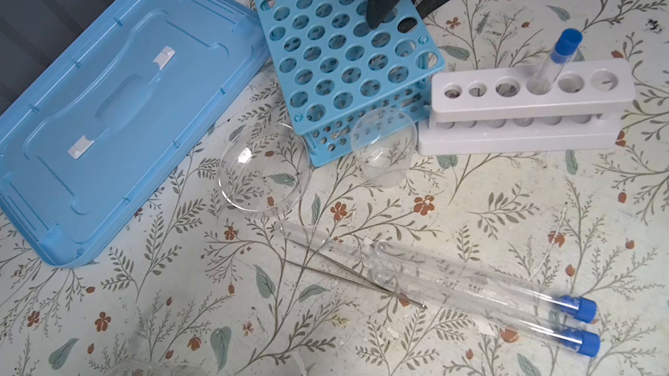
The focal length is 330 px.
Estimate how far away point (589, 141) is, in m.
0.28
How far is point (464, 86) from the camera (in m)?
0.26
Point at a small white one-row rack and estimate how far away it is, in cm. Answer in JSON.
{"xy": [488, 116], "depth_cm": 25.6}
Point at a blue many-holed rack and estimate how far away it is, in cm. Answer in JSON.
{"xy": [350, 68], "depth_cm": 27.6}
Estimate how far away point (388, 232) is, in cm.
29.0
